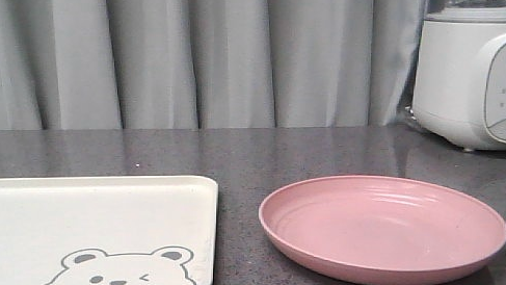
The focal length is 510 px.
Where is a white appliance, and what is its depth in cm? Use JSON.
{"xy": [498, 86], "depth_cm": 62.7}
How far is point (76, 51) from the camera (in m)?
0.81
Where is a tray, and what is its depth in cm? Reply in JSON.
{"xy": [15, 251], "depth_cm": 43.2}
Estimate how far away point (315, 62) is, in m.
0.84
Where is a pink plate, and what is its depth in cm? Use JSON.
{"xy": [370, 230], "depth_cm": 45.2}
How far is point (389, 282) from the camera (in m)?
0.35
